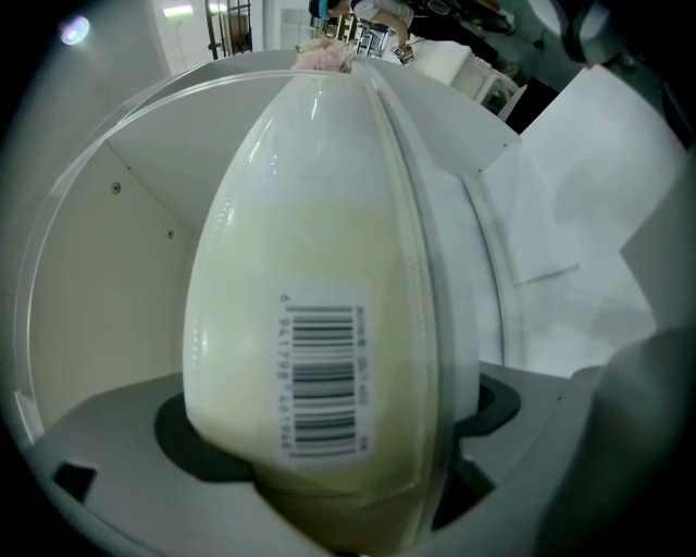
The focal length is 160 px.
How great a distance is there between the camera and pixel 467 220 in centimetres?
40.8

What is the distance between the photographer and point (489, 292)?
0.351 m

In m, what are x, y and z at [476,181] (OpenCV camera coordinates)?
(0.463, -0.353, 0.455)

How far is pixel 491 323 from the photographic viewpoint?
1.070ft

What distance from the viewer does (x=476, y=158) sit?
38.3 centimetres

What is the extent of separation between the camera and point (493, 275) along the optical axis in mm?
369

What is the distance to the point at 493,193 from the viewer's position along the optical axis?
0.406m

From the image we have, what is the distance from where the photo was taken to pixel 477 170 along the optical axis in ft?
1.396

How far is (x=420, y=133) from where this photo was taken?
13.66 inches

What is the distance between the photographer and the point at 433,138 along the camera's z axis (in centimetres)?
35.5
